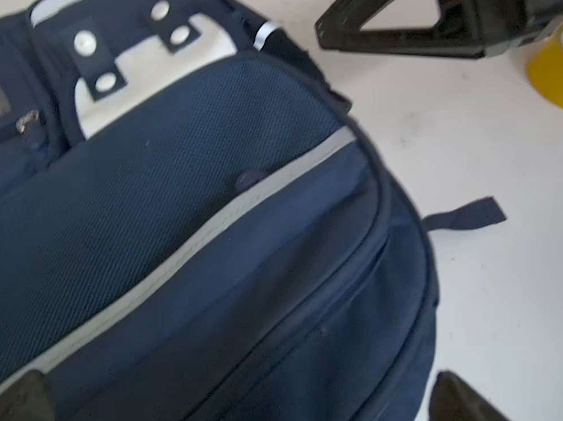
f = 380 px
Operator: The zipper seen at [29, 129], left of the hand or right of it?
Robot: Left.
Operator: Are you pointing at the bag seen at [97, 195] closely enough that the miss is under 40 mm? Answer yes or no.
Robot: No.
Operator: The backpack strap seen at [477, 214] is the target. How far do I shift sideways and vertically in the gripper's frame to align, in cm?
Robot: 21.9 cm right, then 10.2 cm down.
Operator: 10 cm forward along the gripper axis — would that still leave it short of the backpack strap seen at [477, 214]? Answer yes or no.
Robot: Yes.
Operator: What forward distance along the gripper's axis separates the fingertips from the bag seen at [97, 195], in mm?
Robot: Approx. 113 mm.
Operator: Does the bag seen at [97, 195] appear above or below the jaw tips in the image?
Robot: Above.
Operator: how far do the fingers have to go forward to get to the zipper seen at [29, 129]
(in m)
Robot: Approx. 0.180 m.
